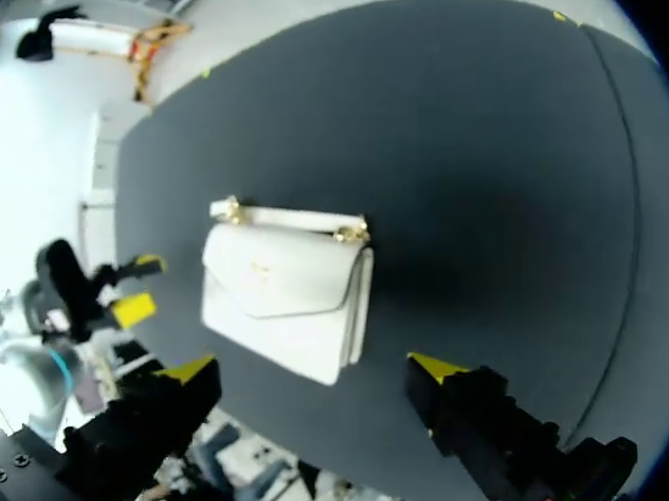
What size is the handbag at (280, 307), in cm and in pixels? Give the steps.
Real size ≈ 17.0 cm
Edge pixels: (273, 362), (295, 211)
Apparent size = √((295 − 273)² + (362 − 211)²) = 153 px
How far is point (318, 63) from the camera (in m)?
0.25
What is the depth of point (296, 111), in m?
0.28
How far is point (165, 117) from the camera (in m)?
0.46
